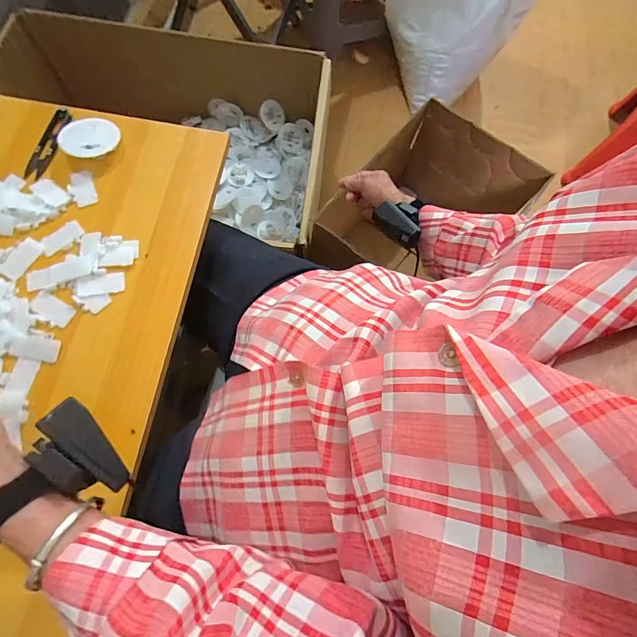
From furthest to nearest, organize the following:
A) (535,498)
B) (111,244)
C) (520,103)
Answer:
1. (520,103)
2. (111,244)
3. (535,498)

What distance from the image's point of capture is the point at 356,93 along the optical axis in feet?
3.981

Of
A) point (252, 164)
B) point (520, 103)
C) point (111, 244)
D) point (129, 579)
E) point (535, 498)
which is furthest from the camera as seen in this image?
point (520, 103)

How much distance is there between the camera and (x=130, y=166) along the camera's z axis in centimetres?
45.0

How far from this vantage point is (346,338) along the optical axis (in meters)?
0.278

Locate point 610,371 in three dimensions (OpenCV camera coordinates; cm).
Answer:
(11.4, 2.1, 14.7)

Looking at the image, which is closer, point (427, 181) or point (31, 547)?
point (31, 547)

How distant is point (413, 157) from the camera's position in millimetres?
914

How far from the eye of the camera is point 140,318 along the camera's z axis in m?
0.414

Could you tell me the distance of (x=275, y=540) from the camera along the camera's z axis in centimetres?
27.4

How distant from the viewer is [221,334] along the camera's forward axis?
46.7cm

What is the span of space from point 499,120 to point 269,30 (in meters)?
0.786

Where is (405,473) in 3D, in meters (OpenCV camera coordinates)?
(0.043, 0.076, 0.184)

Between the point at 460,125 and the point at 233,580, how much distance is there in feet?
3.001

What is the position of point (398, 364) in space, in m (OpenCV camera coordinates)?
(0.044, 0.025, 0.208)

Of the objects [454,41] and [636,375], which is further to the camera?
[454,41]

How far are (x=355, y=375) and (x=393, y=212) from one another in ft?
1.068

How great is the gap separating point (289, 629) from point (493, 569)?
0.386ft

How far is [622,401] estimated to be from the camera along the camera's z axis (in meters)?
0.129

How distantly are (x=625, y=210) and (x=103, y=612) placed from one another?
0.358 m

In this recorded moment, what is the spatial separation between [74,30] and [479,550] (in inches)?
46.21

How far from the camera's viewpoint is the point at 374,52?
1.191 metres

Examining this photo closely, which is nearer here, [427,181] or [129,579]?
[129,579]
